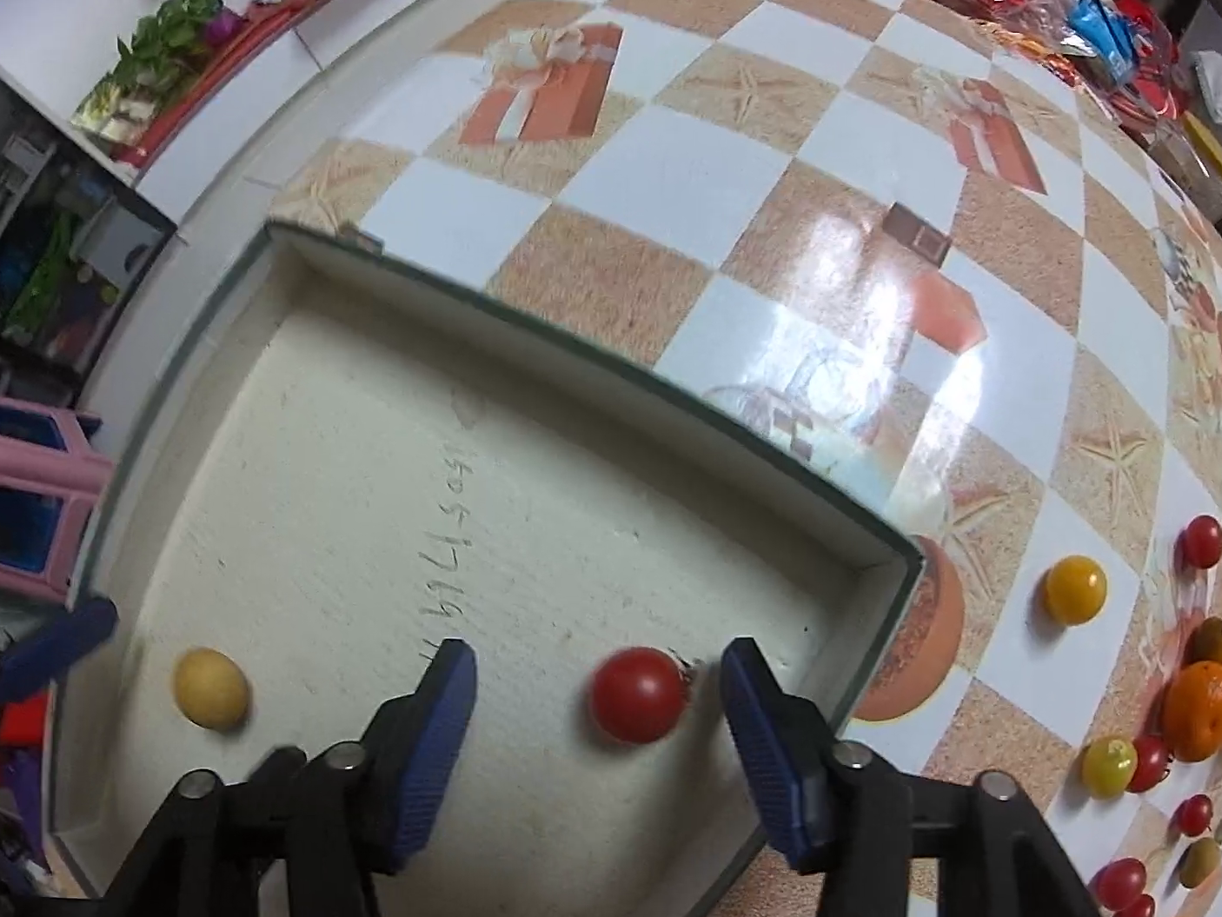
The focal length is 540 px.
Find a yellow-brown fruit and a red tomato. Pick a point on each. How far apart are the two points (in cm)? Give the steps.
Yellow-brown fruit: at (211, 689), depth: about 11.9 cm
Red tomato: at (637, 695), depth: about 11.2 cm
Gap across the image: about 12.1 cm
Depth gap = 11.9 - 11.2 = 0.7 cm
Distance = sqrt(gap across the image^2 + depth gap^2) = sqrt(12.1^2 + 0.7^2) = 12.1 cm
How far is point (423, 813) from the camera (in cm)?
7.7
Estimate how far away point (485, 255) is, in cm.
15.8
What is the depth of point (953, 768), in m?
0.117
